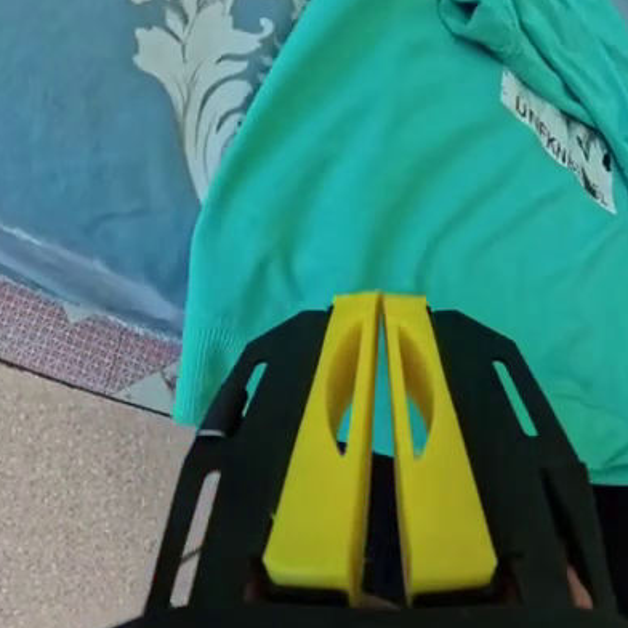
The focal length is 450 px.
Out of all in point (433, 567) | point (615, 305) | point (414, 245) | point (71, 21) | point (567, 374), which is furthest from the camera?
point (615, 305)

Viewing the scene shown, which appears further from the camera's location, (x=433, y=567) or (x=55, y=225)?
(x=55, y=225)

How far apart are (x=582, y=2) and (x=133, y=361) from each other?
3.447 ft

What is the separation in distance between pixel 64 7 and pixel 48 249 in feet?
0.49

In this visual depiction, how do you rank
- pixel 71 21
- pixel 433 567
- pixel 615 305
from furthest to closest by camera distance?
pixel 615 305 > pixel 71 21 > pixel 433 567

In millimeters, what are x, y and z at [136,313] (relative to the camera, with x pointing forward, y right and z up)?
(469, -191, 1)

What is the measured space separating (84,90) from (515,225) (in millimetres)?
375

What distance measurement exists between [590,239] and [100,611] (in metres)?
1.11

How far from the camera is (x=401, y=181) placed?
0.32 meters

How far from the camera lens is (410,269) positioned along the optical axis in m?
0.32

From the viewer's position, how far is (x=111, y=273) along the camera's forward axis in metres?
0.28

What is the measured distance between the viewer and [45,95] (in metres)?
0.21

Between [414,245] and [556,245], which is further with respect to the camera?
[556,245]

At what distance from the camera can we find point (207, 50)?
25.3cm

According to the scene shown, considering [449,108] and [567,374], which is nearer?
[449,108]

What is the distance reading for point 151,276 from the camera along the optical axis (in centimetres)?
26.8

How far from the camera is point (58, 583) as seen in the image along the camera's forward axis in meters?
0.73

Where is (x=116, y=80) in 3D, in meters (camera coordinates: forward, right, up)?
(0.225, -0.116, 0.130)

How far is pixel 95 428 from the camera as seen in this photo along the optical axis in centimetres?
80.5

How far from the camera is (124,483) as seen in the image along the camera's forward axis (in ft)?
2.71

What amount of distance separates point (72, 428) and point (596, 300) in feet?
2.94

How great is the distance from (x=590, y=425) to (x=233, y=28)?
52.6cm

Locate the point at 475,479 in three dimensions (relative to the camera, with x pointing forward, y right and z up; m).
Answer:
(0.071, 0.027, -0.029)
